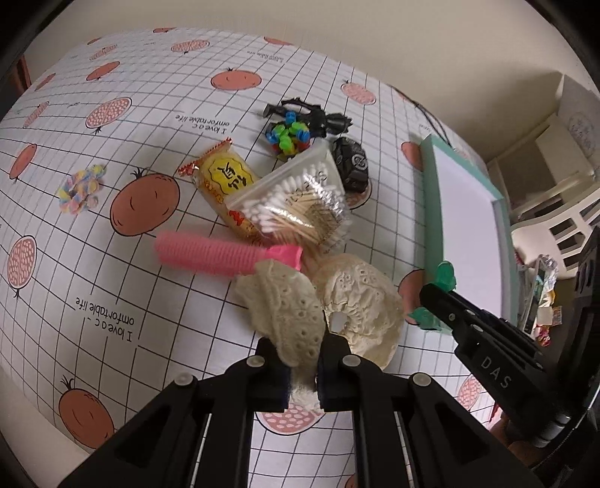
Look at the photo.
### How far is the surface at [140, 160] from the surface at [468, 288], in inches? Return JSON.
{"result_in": 16.5}

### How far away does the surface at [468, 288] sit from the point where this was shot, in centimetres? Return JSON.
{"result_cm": 25.1}

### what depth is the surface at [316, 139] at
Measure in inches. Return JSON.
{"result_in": 9.5}

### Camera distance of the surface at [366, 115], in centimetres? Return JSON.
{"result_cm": 28.8}

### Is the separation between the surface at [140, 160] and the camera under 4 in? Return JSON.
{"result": false}

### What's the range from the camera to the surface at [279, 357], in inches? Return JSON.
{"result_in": 3.2}

